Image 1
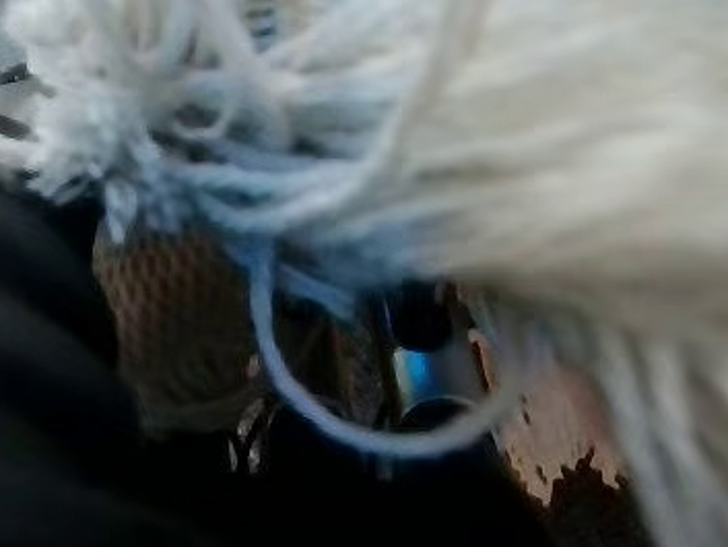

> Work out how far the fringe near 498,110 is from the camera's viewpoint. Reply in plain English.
Around 3 inches.
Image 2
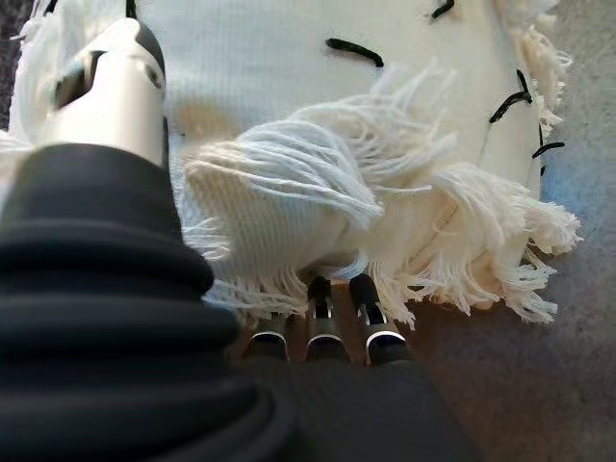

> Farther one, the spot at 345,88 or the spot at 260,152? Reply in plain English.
That's the spot at 345,88.
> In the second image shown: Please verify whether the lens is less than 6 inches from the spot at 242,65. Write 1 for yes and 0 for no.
1
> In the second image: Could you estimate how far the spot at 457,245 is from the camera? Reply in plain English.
Its depth is about 5 inches.
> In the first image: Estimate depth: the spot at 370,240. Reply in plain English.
Depth: 3 inches.
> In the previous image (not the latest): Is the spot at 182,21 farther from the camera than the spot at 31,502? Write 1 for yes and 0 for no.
1
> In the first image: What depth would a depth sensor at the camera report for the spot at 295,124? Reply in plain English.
It's 3 inches away.
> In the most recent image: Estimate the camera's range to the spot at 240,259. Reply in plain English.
Looks like 4 inches.
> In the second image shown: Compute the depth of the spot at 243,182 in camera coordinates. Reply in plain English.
Roughly 3 inches from the viewpoint.
